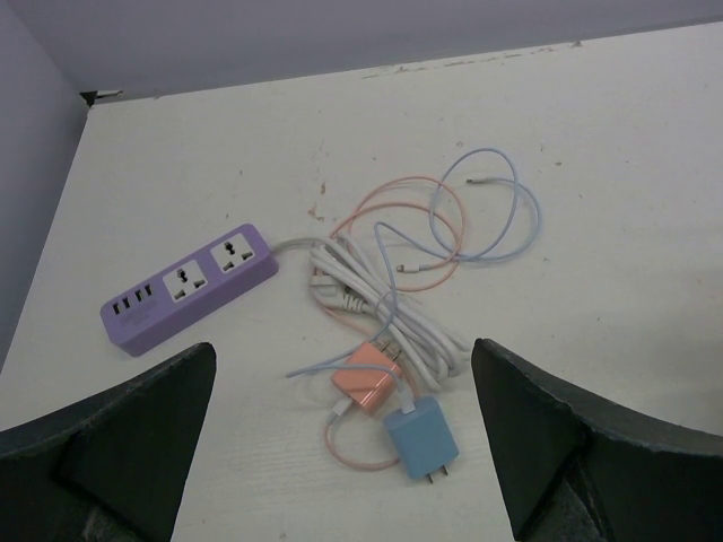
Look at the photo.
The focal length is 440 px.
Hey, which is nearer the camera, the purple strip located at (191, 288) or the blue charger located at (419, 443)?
the blue charger
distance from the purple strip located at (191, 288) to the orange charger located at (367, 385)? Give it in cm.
18.3 cm
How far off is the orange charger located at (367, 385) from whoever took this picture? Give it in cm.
34.4 cm
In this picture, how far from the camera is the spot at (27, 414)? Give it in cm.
38.1 cm
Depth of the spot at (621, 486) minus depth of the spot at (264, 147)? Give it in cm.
-45.6 cm
